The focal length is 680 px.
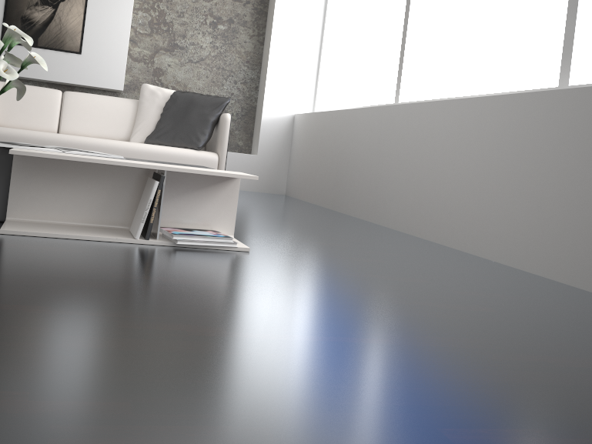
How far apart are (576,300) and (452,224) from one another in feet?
4.51

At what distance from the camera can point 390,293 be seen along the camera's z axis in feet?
7.52

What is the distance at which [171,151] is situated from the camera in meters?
4.48

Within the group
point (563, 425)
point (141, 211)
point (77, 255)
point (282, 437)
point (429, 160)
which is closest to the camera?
point (282, 437)

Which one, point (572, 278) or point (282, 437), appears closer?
point (282, 437)

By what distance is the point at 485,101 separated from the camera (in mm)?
3719

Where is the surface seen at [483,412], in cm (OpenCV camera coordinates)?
(33, 34, 126)

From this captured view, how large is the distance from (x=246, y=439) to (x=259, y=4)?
6739 mm

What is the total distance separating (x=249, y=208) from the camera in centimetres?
493

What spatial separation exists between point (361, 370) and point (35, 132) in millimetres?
3420

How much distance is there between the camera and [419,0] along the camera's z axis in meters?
5.18

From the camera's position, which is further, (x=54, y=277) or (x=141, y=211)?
(x=141, y=211)

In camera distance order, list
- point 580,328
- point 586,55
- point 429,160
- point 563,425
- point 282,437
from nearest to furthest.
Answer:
point 282,437 → point 563,425 → point 580,328 → point 586,55 → point 429,160

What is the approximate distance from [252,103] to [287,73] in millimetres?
523

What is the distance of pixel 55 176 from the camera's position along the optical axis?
2800mm

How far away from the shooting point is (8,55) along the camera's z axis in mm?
2536

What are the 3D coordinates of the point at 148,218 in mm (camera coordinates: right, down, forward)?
(-596, -13, 2727)

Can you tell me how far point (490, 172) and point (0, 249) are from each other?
8.15 feet

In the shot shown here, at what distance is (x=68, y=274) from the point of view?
1.96 m

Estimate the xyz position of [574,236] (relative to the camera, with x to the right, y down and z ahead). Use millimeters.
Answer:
(1208, 59, 2999)

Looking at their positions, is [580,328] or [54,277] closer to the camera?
[54,277]

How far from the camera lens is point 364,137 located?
530 centimetres

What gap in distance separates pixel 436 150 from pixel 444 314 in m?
2.29
